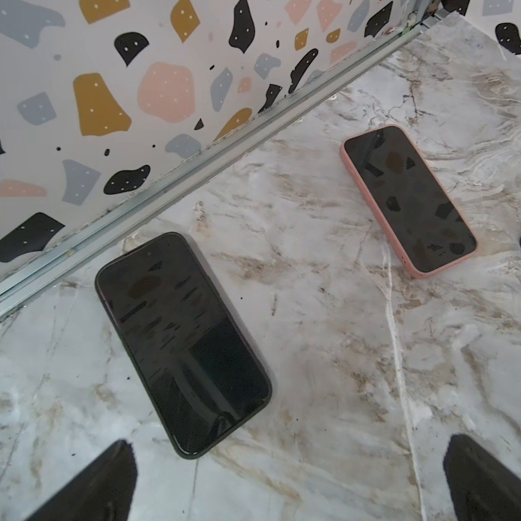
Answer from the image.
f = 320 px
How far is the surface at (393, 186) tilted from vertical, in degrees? 89 deg
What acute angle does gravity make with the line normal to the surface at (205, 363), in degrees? 1 deg
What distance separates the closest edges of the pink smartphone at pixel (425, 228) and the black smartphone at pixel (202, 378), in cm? 14 cm
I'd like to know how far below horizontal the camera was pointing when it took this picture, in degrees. 64 deg
